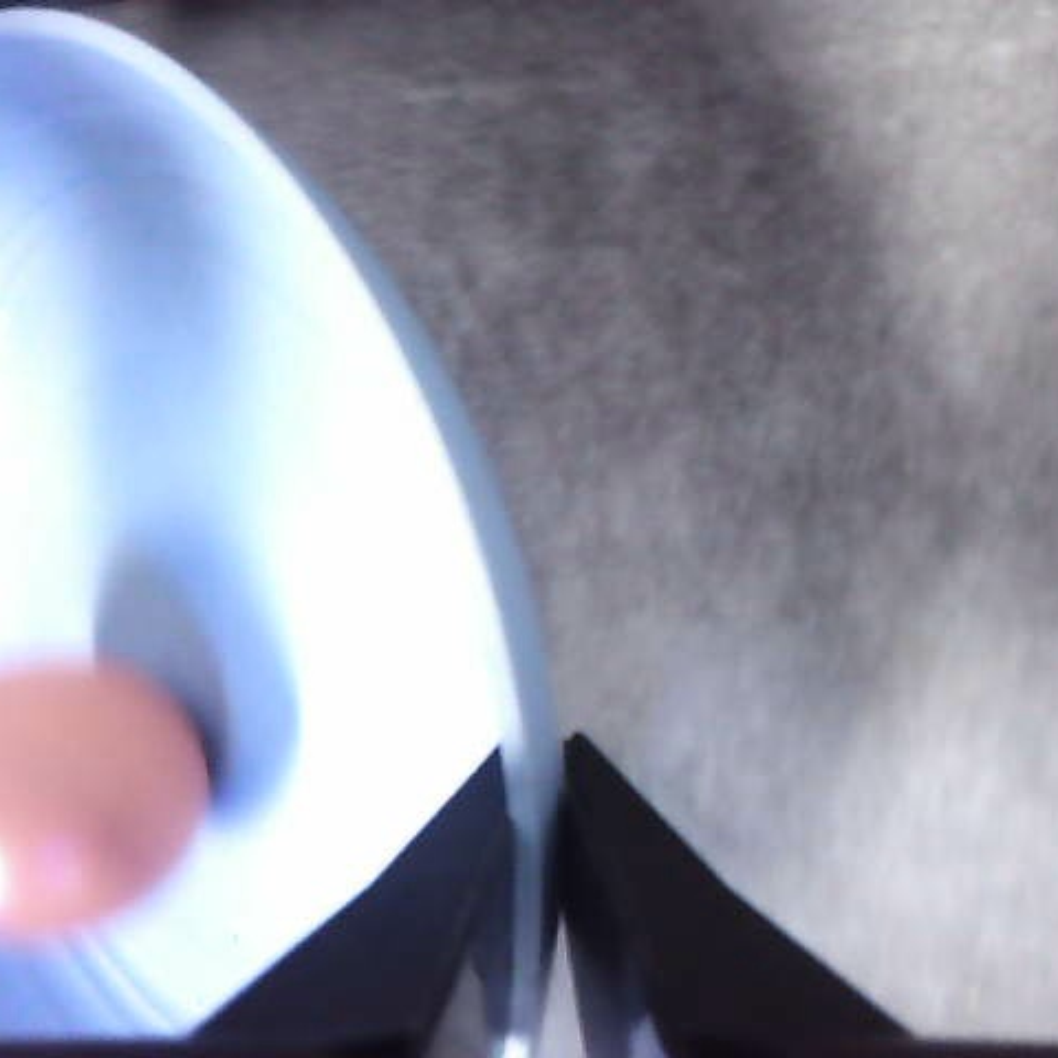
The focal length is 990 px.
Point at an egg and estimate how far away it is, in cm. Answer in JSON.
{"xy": [49, 783], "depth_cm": 15.1}
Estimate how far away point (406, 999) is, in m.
0.07
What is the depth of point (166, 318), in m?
0.16
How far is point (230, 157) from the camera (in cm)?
13.1
